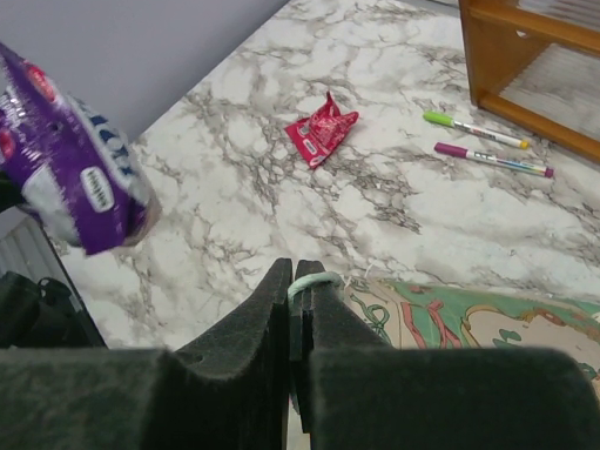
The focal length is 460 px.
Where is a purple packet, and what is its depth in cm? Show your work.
Position in the image: (76, 173)
Endpoints: (22, 191), (90, 109)
Size in the image = sqrt((90 - 22)**2 + (191 - 109)**2) = 107 px
True size ~ 5.7 cm
Depth = focal length * true size / size in the image = 460 * 5.7 / 107 = 24.5 cm
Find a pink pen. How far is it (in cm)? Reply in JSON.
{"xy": [442, 148], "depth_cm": 58.4}
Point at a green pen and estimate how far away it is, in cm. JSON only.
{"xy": [435, 116], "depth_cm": 61.5}
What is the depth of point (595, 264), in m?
0.453
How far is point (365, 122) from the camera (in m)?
0.663
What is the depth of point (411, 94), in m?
0.661
